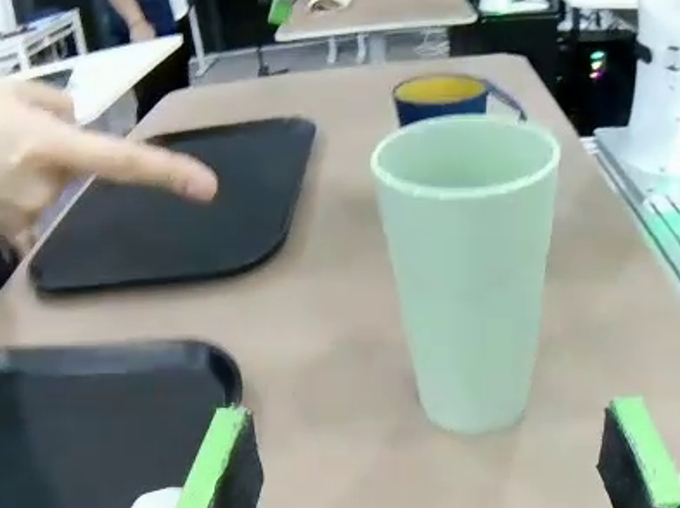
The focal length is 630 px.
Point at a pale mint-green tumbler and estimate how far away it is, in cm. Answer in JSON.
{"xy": [497, 216], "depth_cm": 26.1}
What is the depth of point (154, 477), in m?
0.327
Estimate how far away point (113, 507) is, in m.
0.308
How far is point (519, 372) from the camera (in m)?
0.330
